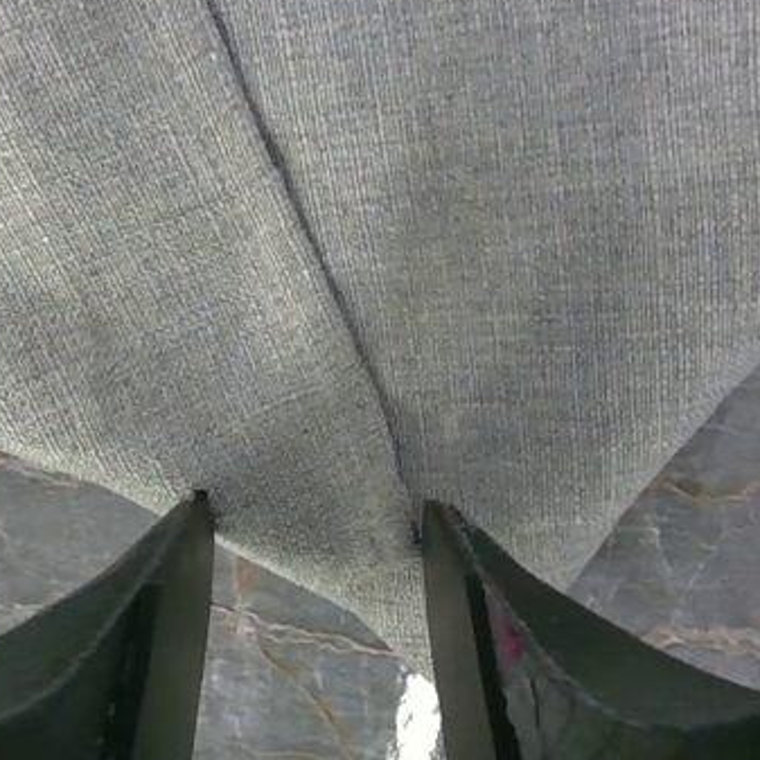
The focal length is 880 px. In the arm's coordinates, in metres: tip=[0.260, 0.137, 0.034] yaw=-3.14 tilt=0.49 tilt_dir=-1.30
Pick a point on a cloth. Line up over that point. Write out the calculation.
Cloth: at (328, 195)
Going straight down, the gripper lands at: (320, 508)
Gap right in the image ≈ 0.000 m
Gap up in the image ≈ 0.052 m
Image right, in the arm's axes = (cos(yaw), sin(yaw)) = (cos(-3.14), sin(-3.14)) = (-1.000, -0.002)
Image up, in the arm's axes = (-sin(yaw), cos(yaw)) = (0.002, -1.000)
Move = gap right × image right + gap up × image up = 0.000 × (-1.000, -0.002) + 0.052 × (0.002, -1.000) = (0.000, -0.052) m
Target = tip + move = (0.260, 0.137) + (0.000, -0.052) = (0.260, 0.085) m
Distance to move = √(0.000² + (-0.052)²) = 0.052 m
Already lined up (within 0.02 m)? 0.052 ≥ 0.02, so no
